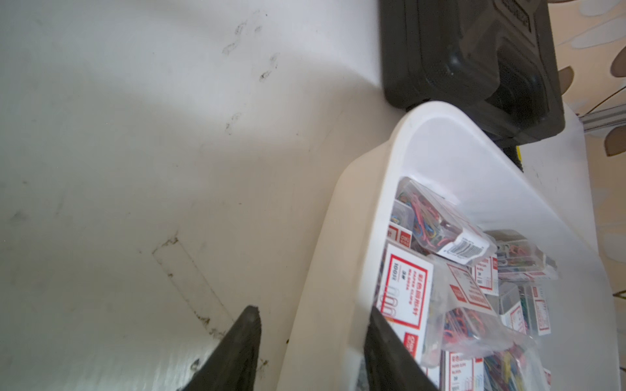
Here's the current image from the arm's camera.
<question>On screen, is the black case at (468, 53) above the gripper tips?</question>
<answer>Yes.</answer>
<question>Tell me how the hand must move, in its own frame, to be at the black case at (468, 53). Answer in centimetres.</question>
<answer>Right by 10.9 cm, then up by 10.2 cm, then forward by 11.5 cm.</answer>
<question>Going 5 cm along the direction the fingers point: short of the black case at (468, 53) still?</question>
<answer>Yes.</answer>
